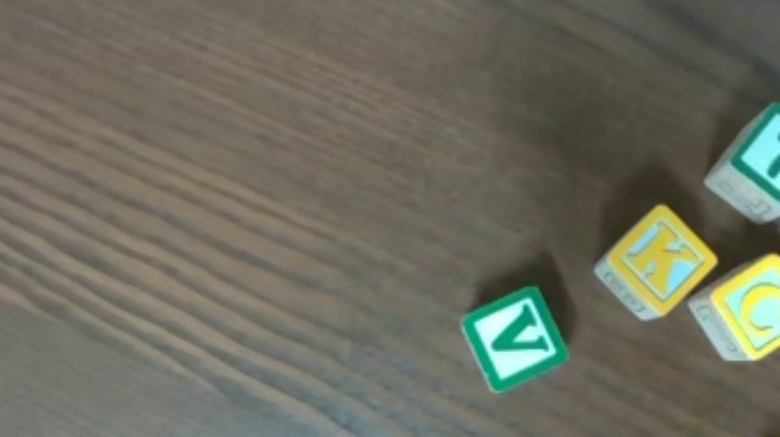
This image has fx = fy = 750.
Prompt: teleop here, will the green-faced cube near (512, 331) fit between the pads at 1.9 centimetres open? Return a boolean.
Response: false

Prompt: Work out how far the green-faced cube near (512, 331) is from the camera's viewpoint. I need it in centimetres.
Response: 26.9 centimetres

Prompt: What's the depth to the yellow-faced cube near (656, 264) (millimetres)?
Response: 271 millimetres

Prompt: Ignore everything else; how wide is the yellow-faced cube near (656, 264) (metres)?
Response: 0.034 metres

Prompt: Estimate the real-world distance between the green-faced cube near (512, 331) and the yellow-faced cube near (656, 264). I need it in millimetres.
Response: 57 millimetres

